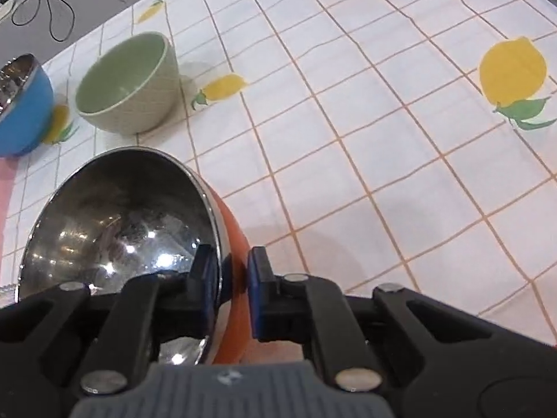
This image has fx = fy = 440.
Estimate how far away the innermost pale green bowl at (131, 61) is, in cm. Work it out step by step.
True span ~ 9.7 cm
Edges: (76, 106), (164, 38)
Span in pixels = sqrt((164 - 76)**2 + (106 - 38)**2) = 111 px
Depth = focal length * true span / span in pixels = 440 * 9.7 / 111 = 38.5 cm
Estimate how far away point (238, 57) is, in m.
0.381
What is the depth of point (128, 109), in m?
0.329
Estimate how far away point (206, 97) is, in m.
0.366
